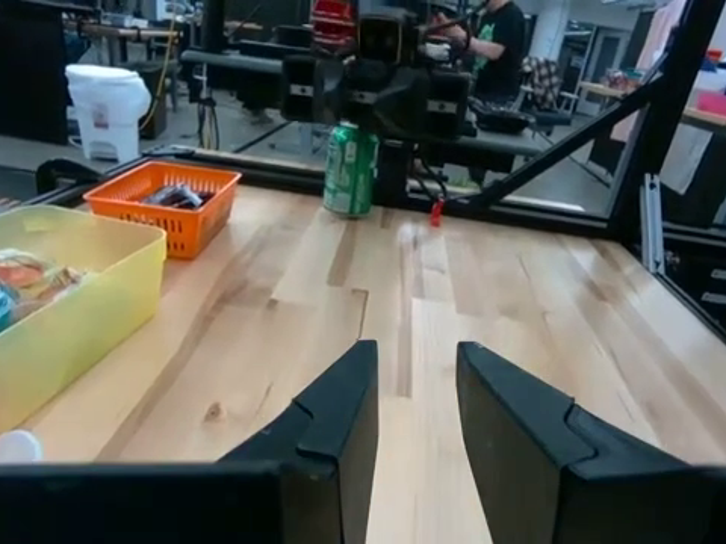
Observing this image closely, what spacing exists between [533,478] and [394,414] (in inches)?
10.73

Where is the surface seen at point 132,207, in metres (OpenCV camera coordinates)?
(-0.218, -0.061, 0.466)

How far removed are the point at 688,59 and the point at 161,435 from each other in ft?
2.42

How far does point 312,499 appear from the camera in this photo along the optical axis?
4.1 cm

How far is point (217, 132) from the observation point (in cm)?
126.6

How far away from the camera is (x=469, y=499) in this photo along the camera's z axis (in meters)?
0.27

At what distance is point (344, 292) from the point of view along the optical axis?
1.577 ft

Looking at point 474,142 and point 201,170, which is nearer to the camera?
point 201,170

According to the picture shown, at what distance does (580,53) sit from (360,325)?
14.555 ft

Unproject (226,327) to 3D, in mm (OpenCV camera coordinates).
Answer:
(-111, 45, 401)

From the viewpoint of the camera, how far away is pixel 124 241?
399mm

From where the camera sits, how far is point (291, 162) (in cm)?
83.9

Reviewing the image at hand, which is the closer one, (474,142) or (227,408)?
(227,408)

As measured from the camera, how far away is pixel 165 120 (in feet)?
14.21

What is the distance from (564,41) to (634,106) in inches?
155.00

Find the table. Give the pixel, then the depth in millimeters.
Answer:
[492,287], 529 millimeters

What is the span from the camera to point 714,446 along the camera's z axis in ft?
1.11

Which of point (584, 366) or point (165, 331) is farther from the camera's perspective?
point (584, 366)
